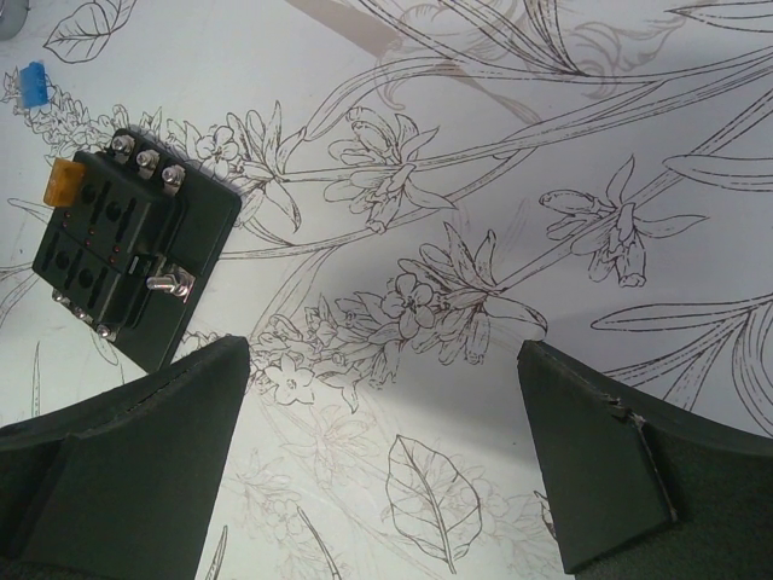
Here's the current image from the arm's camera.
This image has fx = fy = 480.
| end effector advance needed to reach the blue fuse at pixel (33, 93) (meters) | 0.133 |
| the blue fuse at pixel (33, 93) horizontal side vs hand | left |
